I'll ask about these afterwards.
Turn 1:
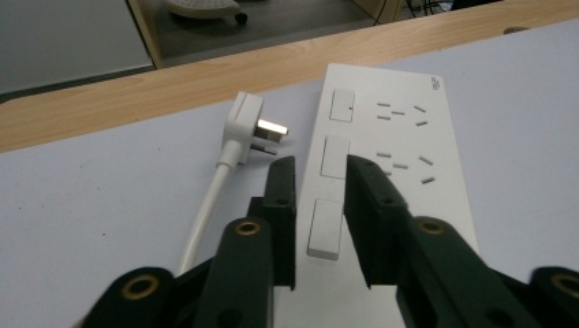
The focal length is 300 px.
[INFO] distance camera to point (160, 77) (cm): 29.1
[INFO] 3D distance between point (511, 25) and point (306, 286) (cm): 41.1
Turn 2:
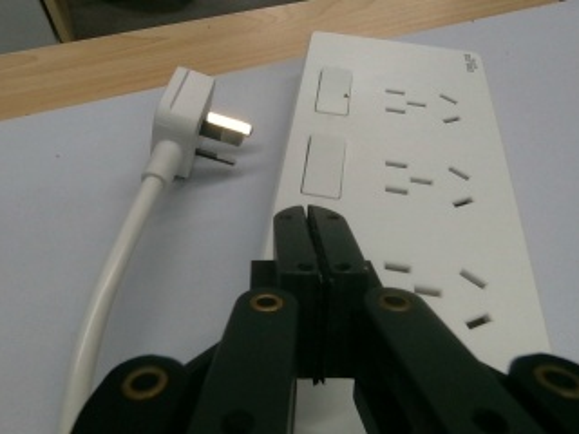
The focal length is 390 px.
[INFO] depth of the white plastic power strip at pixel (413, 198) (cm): 14.2
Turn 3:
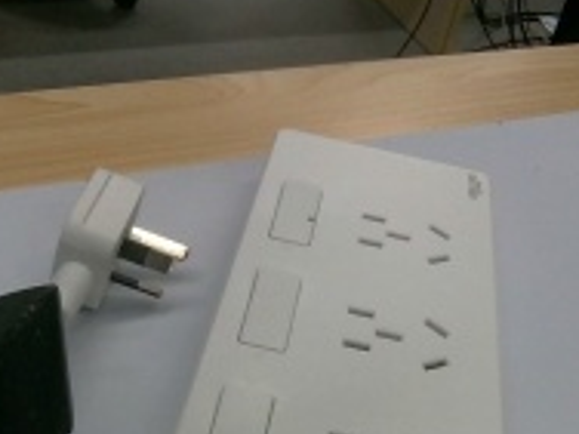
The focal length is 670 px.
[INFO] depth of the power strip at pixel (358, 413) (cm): 17.5
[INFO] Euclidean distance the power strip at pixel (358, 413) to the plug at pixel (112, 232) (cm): 9.0
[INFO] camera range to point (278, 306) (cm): 19.8
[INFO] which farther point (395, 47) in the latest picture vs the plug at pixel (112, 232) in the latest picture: point (395, 47) in the latest picture
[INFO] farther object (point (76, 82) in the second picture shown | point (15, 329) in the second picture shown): point (76, 82) in the second picture shown
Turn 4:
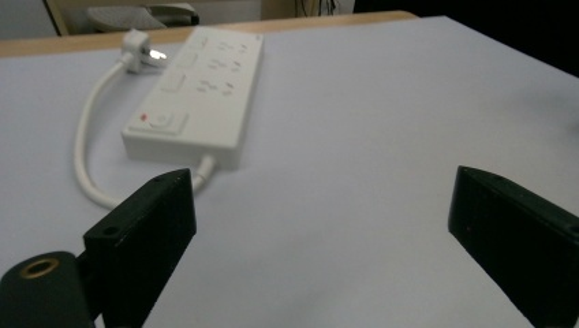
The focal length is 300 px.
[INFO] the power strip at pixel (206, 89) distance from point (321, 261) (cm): 18.0
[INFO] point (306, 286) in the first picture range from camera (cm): 12.4
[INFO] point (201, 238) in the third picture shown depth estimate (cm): 25.1
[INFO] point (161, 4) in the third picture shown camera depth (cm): 170.3
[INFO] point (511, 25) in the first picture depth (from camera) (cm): 35.5
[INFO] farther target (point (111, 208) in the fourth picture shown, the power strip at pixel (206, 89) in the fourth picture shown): power strip at pixel (206, 89) in the fourth picture shown
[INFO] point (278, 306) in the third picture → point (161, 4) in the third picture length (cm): 163.2
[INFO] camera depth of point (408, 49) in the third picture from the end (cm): 19.7
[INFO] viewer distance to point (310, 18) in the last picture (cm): 56.5
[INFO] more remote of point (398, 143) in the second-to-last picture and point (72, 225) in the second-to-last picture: point (398, 143) in the second-to-last picture
